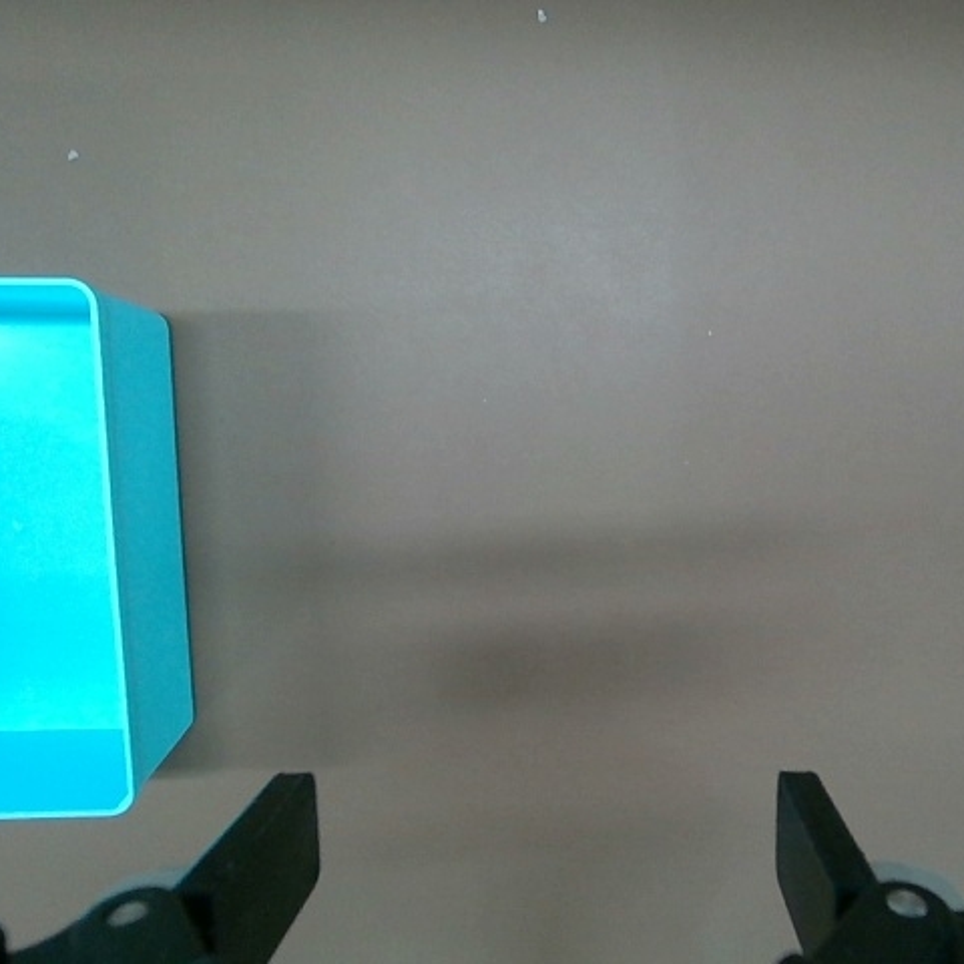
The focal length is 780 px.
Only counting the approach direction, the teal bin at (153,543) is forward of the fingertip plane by 33.4 cm.
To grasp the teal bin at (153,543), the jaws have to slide left.
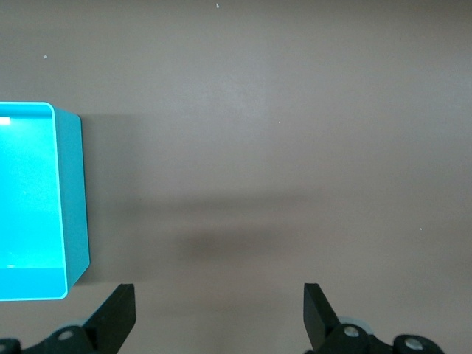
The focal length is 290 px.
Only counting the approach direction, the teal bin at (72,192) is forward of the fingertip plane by 32.5 cm.
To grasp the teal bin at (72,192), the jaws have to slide left.
